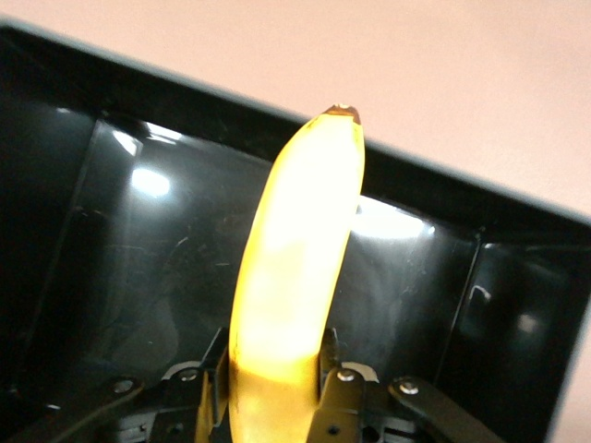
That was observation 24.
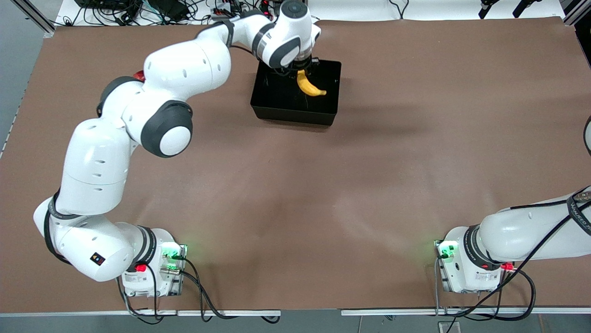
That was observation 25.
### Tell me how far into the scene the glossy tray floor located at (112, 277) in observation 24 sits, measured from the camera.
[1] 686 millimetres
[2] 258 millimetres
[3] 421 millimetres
[2] 258 millimetres

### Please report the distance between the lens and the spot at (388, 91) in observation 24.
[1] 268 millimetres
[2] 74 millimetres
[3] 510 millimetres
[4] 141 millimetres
[1] 268 millimetres

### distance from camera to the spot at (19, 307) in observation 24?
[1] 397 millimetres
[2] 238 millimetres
[2] 238 millimetres

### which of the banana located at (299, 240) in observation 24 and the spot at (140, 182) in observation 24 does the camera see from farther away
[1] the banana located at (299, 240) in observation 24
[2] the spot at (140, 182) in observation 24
[2] the spot at (140, 182) in observation 24

